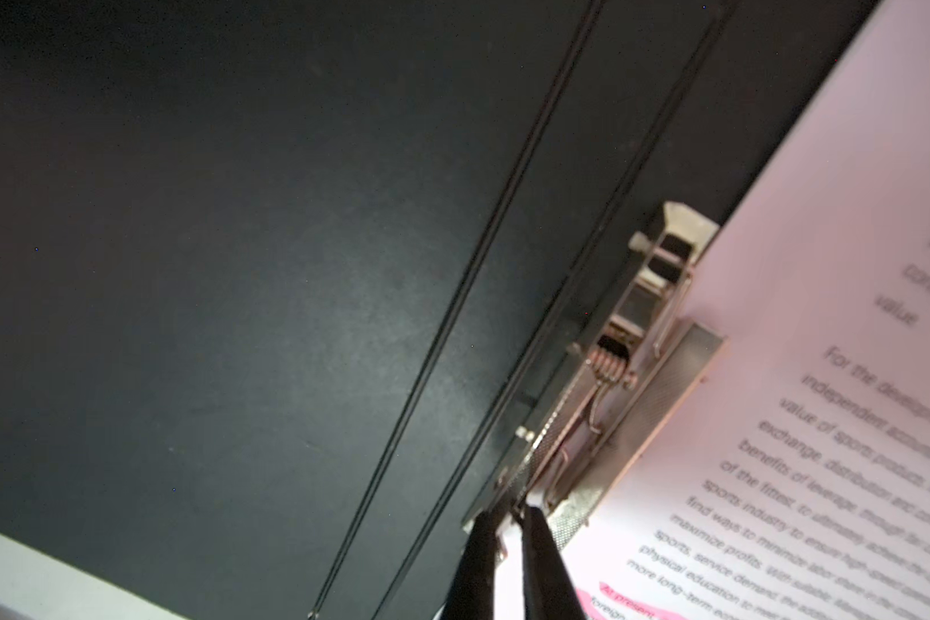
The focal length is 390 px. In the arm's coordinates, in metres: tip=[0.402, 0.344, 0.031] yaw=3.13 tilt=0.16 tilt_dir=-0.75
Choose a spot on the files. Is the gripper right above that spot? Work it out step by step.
Files: at (838, 444)
Going straight down, the gripper lands at: (507, 494)
Gap right in the picture ≈ 0.079 m
Gap up in the picture ≈ 0.021 m
Picture right, in the arm's axes = (cos(yaw), sin(yaw)) = (cos(3.13), sin(3.13)) = (-1.000, 0.012)
Picture up, in the arm's axes = (-sin(yaw), cos(yaw)) = (-0.012, -1.000)
Move = gap right × picture right + gap up × picture up = 0.079 × (-1.000, 0.012) + 0.021 × (-0.012, -1.000) = (-0.079, -0.020) m
Goal = tip + move = (0.402, 0.344) + (-0.079, -0.020) = (0.323, 0.324) m
Length of the move = √((-0.079)² + (-0.020)²) = 0.081 m
Lined up (within 0.02 m)? 0.081 ≥ 0.02, so no
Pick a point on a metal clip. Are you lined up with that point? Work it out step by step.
Metal clip: at (625, 396)
Going straight down, the gripper lands at: (507, 494)
Gap right in the picture ≈ 0.028 m
Gap up in the picture ≈ 0.030 m
Picture right, in the arm's axes = (cos(yaw), sin(yaw)) = (cos(3.13), sin(3.13)) = (-1.000, 0.012)
Picture up, in the arm's axes = (-sin(yaw), cos(yaw)) = (-0.012, -1.000)
Move = gap right × picture right + gap up × picture up = 0.028 × (-1.000, 0.012) + 0.030 × (-0.012, -1.000) = (-0.028, -0.030) m
Goal = tip + move = (0.402, 0.344) + (-0.028, -0.030) = (0.374, 0.314) m
Length of the move = √((-0.028)² + (-0.030)²) = 0.041 m
Lined up (within 0.02 m)? 0.041 ≥ 0.02, so no
